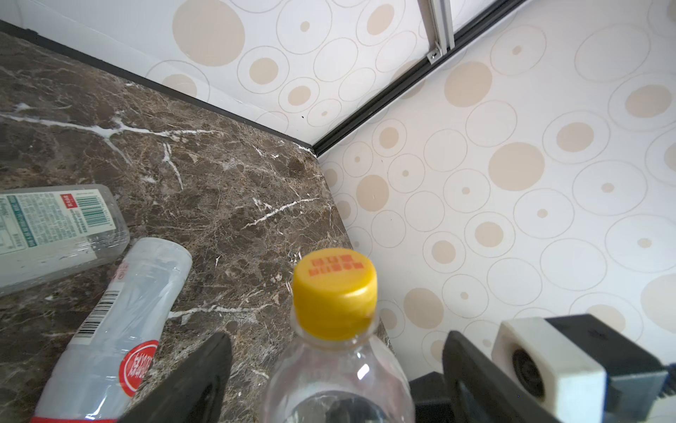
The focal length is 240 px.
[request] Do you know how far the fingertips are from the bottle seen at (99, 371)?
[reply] 7.5 inches
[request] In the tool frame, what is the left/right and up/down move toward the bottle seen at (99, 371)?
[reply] 6.6 inches left; 3.3 inches down
